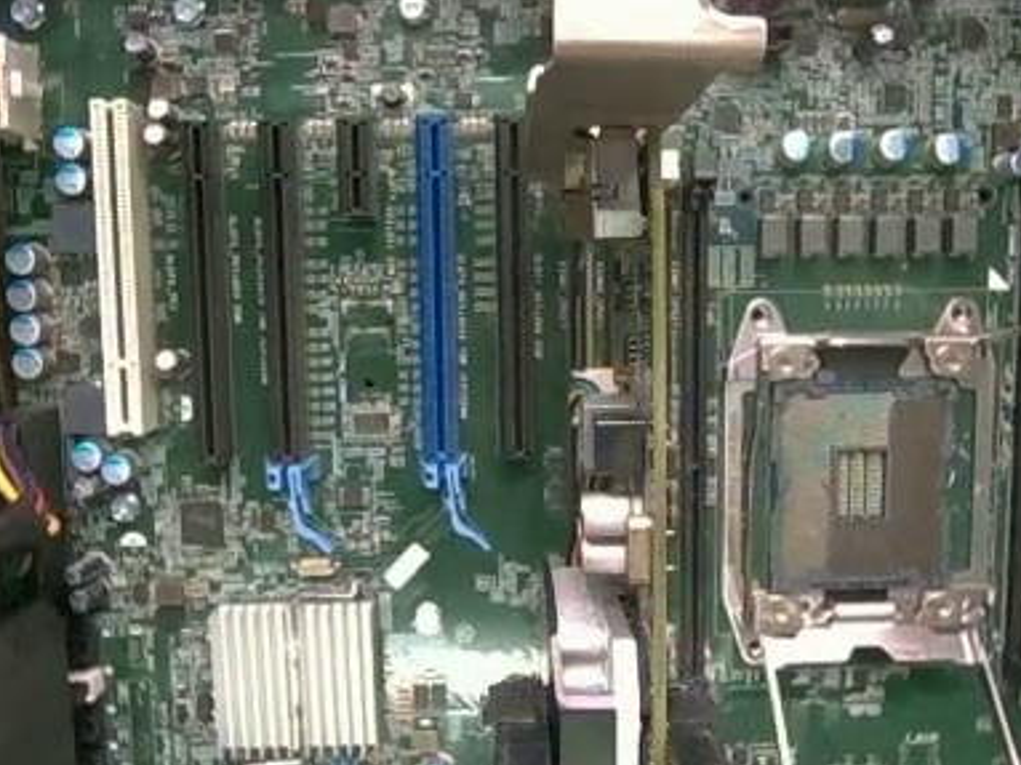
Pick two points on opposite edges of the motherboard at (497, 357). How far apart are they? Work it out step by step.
Physical size ≈ 27.2 cm
Endpoints: (16, 352), (1018, 363)
Size in the image = √((1018 − 16)² + (363 − 352)²) = 1002 px
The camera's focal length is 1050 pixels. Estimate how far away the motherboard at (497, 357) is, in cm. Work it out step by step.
Distance from the camera = focal length × physical size / size in the image = 1050 × 27.2 / 1002 = 28.5 cm
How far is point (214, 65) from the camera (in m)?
0.275
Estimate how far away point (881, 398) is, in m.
0.289
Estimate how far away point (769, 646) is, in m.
0.286
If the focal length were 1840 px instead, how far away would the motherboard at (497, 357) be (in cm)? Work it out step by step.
Distance from the camera = focal length × physical size / size in the image = 1840 × 27.2 / 1002 = 49.9 cm
